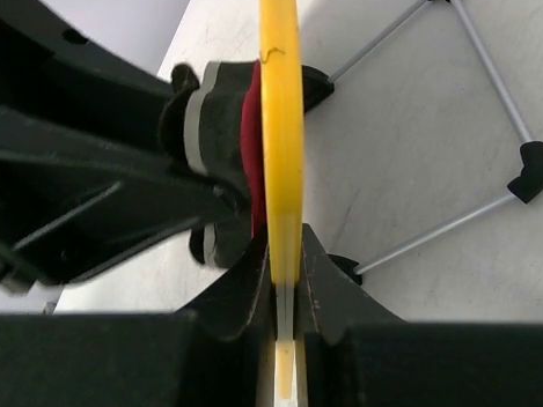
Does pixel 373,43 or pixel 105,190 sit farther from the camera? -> pixel 373,43
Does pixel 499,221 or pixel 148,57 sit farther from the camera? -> pixel 148,57
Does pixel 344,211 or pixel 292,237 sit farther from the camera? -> pixel 344,211
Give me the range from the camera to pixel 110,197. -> 15.2 centimeters
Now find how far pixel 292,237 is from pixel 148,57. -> 80.4 centimeters
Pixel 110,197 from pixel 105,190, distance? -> 0.3 centimeters
